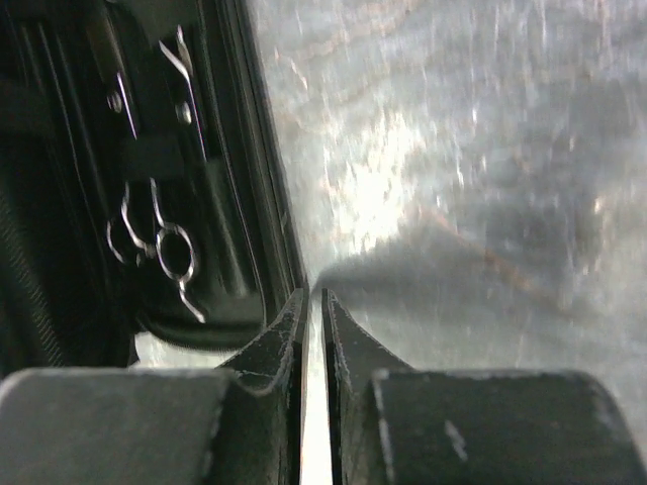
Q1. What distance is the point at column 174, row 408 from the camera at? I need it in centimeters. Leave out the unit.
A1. 4

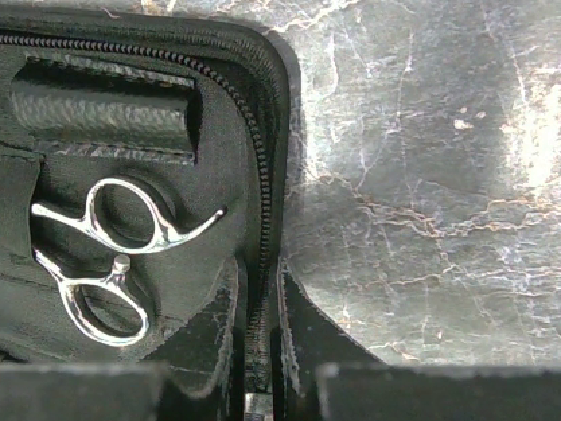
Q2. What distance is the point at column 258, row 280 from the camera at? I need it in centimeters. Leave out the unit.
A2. 14

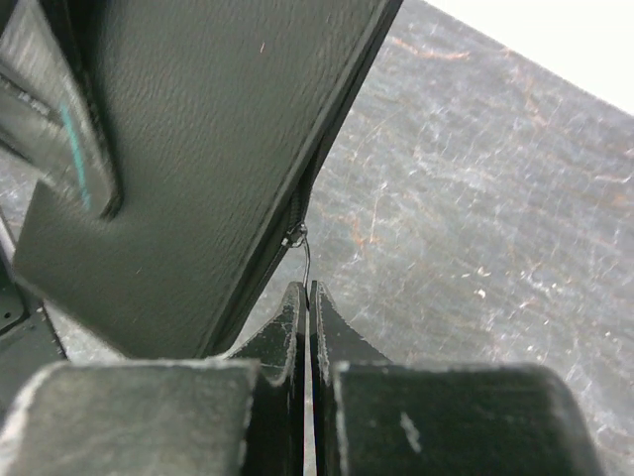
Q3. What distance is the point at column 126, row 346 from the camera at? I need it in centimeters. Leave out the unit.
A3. 16

